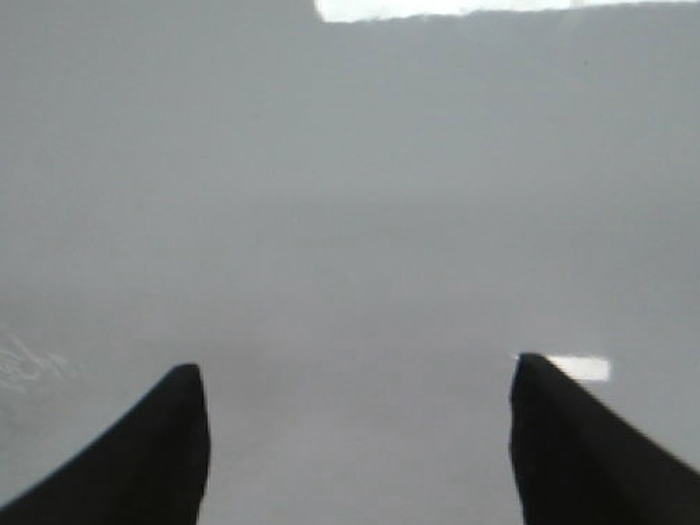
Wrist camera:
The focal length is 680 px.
Question: what depth is pixel (278, 521) at
Report lengths in cm. Leave out the unit.
Answer: 31.8

Question: Please compute the straight-line distance between pixel (443, 239) and pixel (596, 263). Report lengths in cm. Leave out the unit.
Answer: 6.7

Question: Range to pixel (410, 500)? Report lengths in cm. Leave out the unit.
Answer: 31.0

Question: Distance of pixel (661, 149) from the lens? Report lengths in cm. Leave out the unit.
Answer: 29.7

Question: Tell me how far into the scene pixel (237, 461) sits, measured from the camera. Report lengths in cm. Leave out the unit.
Answer: 32.1

Question: Say the depth of pixel (443, 239). Report lengths in cm. Leave out the unit.
Answer: 31.0

